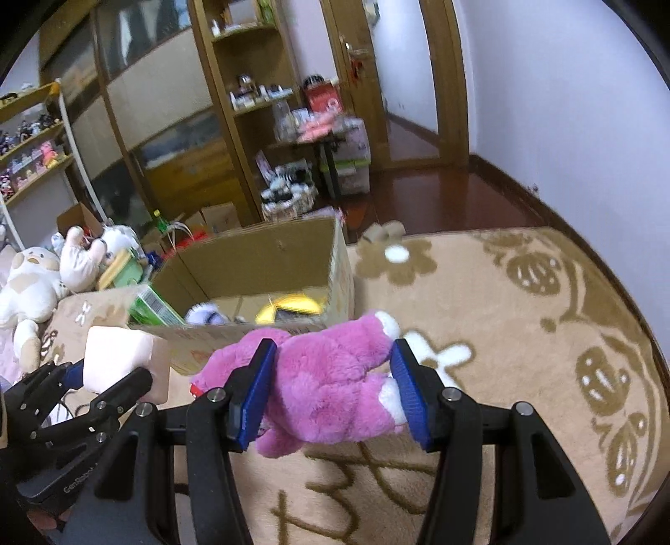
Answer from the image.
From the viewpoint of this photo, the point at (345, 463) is 18.7 cm away.
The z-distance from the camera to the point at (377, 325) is 11.6 cm.
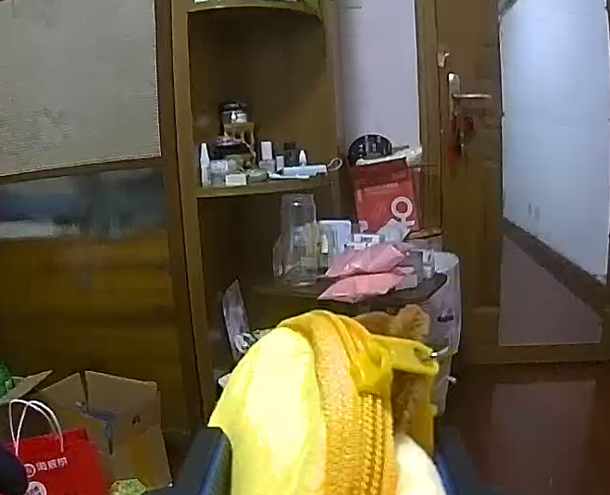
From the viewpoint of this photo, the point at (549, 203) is 183.2 cm away.
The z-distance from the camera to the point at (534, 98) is 177.4 cm.
